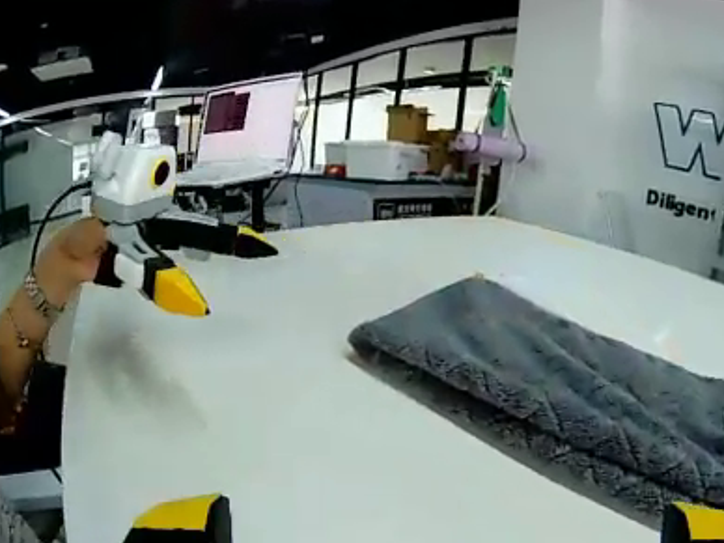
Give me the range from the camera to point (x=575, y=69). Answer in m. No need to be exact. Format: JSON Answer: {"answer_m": 2.24}
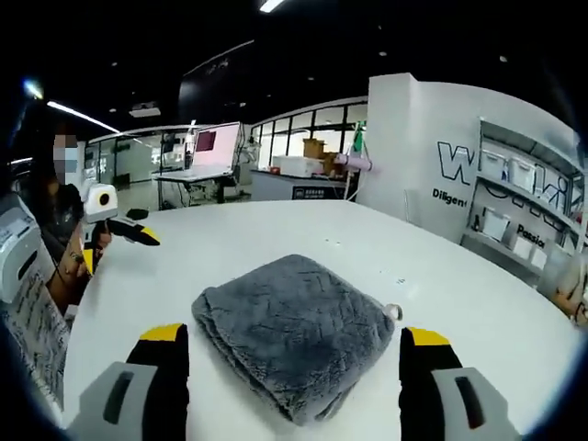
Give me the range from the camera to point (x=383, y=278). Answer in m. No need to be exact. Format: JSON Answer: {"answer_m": 0.37}
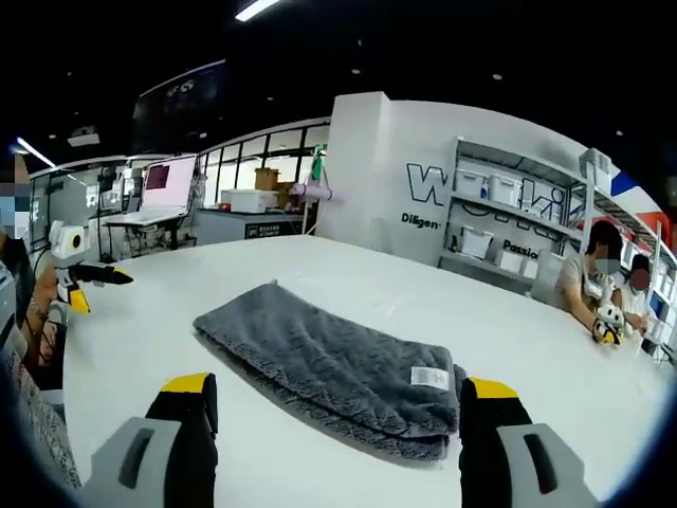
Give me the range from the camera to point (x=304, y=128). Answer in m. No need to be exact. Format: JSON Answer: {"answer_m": 3.56}
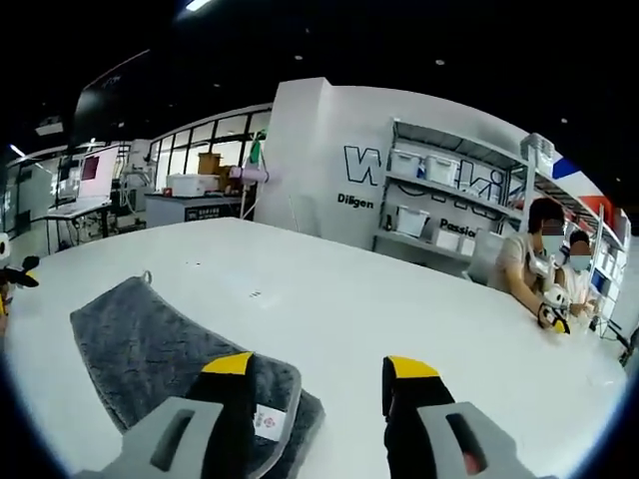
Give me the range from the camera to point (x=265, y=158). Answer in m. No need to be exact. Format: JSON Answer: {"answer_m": 2.62}
